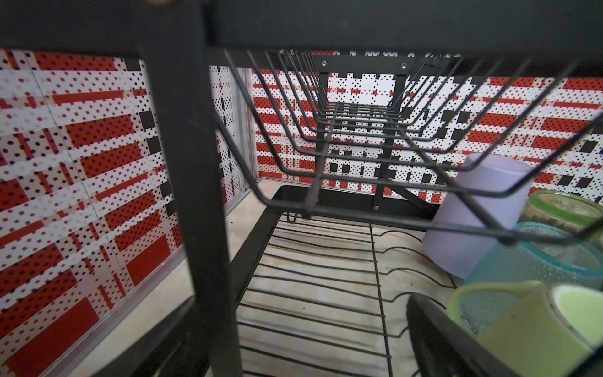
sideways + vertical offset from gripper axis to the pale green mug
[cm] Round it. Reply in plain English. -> Move 13 centimeters right and 3 centimeters down to align with the pale green mug.
